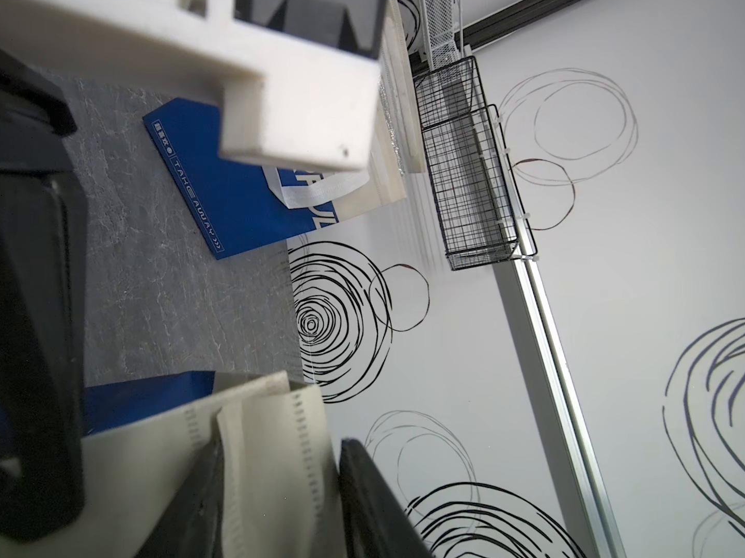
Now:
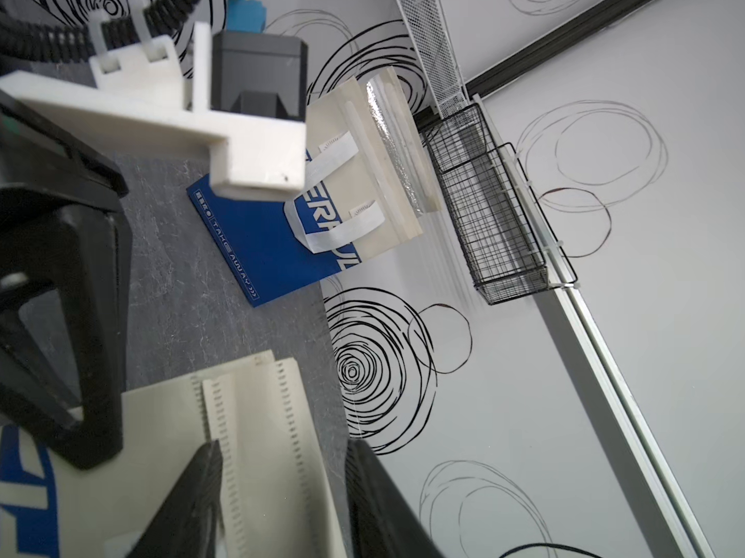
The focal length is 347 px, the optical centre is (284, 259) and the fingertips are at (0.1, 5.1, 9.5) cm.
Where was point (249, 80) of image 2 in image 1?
out of view
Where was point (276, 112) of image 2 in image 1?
[341, 38]
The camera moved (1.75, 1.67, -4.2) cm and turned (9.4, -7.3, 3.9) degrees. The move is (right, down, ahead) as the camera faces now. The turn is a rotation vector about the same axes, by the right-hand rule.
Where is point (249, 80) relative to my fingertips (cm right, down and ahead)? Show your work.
Same point in image 1: out of view, so can't triangulate
Estimated depth ≈ 10.6 cm
Right of the camera ≈ -1.1 cm
Down from the camera ≈ -5.1 cm
Offset = (right, down, depth) - fingertips = (-1.1, -5.1, 10.6) - (0.1, 5.1, 9.5) = (-1.2, -10.2, 1.1) cm
Between the fingers? no
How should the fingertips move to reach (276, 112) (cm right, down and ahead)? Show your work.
Same point in image 1: (341, 38)
Lens distortion: small
Corrected for the turn = (341, 38) rotated by (-9.4, 7.3, -3.9) degrees = (368, 102)
Disparity in x = 368 - 276 = 92 px
Pixels from centre = 368 - 284 = 84 px
Depth = (focal length · move right - pixels from centre · move ahead) / disparity = (347 · 1.75 - 84 · (-4.2)) / 92 = (607.25 - (-352.8)) / 92 = 960.05 / 92 = 10.4 cm
Right of the camera ≈ -0.2 cm
Down from the camera ≈ -4.1 cm
Offset = (right, down, depth) - fingertips = (-0.2, -4.1, 10.4) - (0.1, 5.1, 9.5) = (-0.3, -9.2, 0.9) cm
Between the fingers? no
